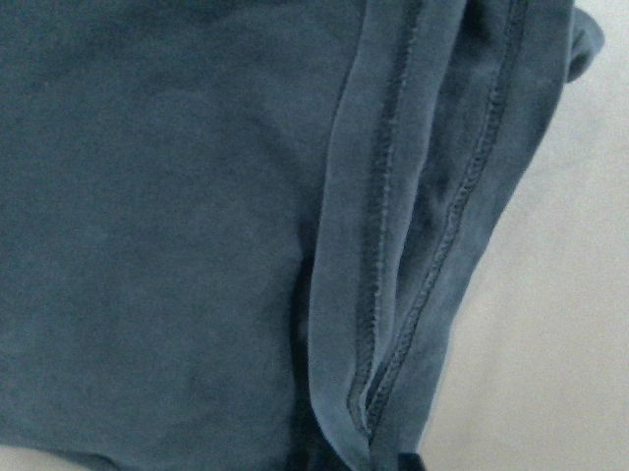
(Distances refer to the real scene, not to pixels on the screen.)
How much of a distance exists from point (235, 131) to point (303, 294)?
0.061 meters

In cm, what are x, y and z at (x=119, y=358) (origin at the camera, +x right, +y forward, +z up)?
(-6.2, 14.3, -3.9)

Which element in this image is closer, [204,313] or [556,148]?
[204,313]

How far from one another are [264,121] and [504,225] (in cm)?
10.0

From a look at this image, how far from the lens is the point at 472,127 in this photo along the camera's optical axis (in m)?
0.153

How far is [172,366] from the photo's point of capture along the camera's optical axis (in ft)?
0.477

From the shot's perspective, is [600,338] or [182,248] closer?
[182,248]

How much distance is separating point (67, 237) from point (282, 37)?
9.9 cm

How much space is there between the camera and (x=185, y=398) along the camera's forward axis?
0.147 meters

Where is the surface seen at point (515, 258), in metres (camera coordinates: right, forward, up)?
(0.078, 0.178, -0.010)

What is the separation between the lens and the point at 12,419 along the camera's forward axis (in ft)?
0.474

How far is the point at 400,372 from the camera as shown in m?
0.162

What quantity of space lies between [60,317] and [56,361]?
1.4cm

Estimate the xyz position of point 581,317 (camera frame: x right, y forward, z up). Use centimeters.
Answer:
(10.7, 18.2, -3.4)

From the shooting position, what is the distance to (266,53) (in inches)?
6.29

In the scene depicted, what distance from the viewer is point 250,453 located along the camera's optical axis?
15.4 cm

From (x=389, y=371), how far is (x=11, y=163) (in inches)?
5.64

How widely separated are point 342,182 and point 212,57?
0.063m

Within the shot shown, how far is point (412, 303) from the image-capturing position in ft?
0.523

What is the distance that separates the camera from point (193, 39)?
0.519 feet

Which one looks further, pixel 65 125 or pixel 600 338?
pixel 600 338
